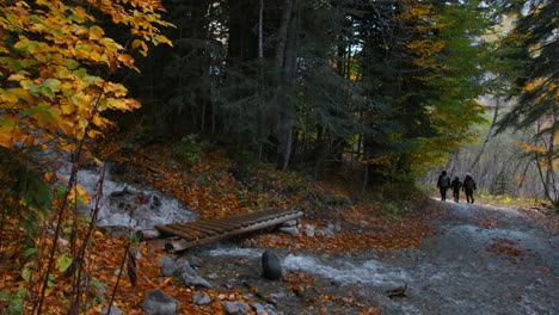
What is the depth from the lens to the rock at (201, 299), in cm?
509.8
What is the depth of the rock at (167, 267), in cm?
583.8
